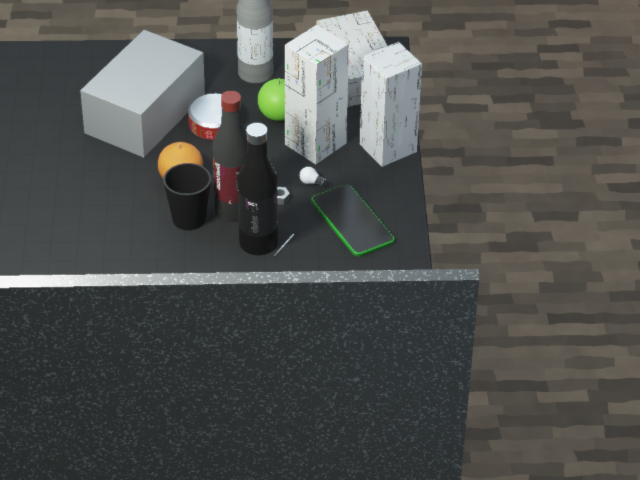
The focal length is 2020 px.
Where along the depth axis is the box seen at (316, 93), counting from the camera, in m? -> About 3.16m.
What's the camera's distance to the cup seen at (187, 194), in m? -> About 3.09m.
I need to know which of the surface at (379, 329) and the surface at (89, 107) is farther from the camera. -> The surface at (89, 107).
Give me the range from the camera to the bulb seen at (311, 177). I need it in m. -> About 3.22m.
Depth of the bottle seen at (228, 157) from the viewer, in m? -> About 3.08m.
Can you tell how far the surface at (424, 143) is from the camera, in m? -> About 4.49m.
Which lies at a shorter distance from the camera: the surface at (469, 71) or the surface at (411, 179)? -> The surface at (411, 179).
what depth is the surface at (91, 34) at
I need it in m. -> About 4.76m.
